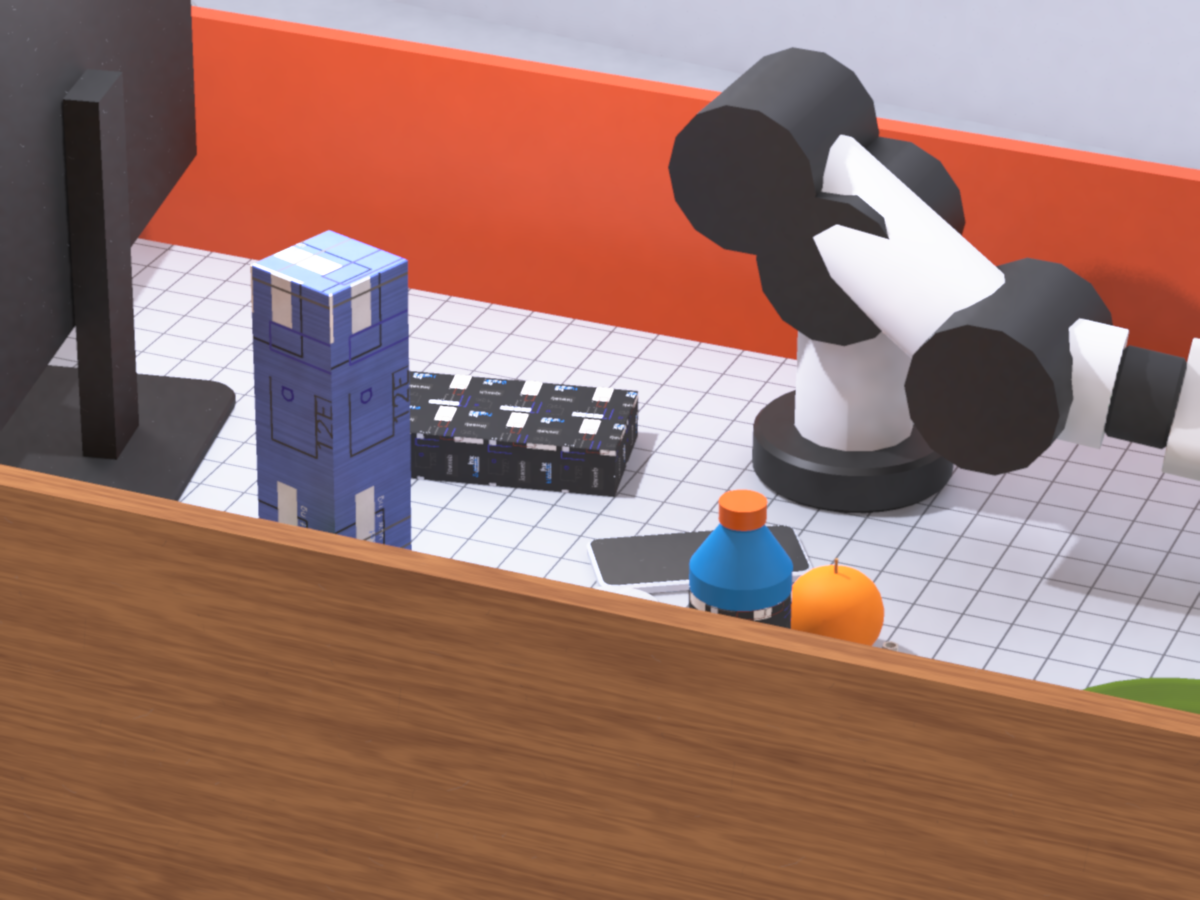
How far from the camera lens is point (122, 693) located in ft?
7.119

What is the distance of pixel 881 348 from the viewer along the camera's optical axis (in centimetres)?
280.3

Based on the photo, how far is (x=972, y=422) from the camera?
2697mm

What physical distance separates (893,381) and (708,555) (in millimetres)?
338

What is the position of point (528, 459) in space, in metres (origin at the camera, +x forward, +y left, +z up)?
(2.845, 0.050, -0.007)

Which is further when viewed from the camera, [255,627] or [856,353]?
[856,353]

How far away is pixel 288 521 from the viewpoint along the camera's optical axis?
2717 millimetres

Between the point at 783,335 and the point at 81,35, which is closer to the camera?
the point at 81,35

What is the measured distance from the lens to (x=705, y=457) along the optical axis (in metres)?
2.902

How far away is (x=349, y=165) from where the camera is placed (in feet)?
10.585

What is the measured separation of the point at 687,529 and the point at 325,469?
10.90 inches

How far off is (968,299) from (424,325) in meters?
0.535

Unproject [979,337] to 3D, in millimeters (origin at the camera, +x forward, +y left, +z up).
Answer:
(2668, -247, 73)

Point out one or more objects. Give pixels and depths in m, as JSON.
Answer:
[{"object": "box", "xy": [521, 433], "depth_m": 2.851}]

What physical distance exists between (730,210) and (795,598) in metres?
0.298

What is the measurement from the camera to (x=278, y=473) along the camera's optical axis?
270.7 centimetres

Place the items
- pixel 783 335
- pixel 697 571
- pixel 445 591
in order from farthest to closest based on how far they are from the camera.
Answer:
pixel 783 335, pixel 697 571, pixel 445 591

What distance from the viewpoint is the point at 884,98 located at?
573.9 centimetres
